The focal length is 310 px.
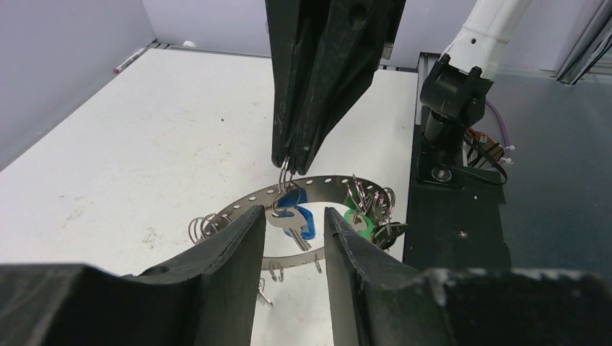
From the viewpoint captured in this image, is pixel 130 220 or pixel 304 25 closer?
pixel 304 25

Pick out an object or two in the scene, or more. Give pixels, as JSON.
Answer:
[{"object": "blue-tagged key", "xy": [292, 220]}]

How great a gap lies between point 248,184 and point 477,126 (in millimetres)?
430

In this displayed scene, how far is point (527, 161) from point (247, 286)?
561mm

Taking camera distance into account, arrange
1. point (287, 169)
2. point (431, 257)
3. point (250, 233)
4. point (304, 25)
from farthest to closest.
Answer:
point (431, 257) → point (287, 169) → point (304, 25) → point (250, 233)

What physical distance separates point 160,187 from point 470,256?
47.2 centimetres

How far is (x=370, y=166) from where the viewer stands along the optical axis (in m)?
0.518

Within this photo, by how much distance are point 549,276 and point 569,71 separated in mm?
827

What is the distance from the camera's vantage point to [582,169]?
492 mm

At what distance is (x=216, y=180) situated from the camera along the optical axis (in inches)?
20.23

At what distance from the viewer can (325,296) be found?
0.381 metres

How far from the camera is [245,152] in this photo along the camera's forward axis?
0.555 meters

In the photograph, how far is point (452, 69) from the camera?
16.72 inches

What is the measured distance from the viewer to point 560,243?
0.410 metres

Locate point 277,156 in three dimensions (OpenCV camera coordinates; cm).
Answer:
(-1.4, -1.1, 16.6)

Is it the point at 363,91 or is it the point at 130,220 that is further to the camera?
the point at 130,220

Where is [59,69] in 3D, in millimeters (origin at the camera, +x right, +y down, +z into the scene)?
(-526, -231, 663)

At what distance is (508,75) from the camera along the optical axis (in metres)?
0.673
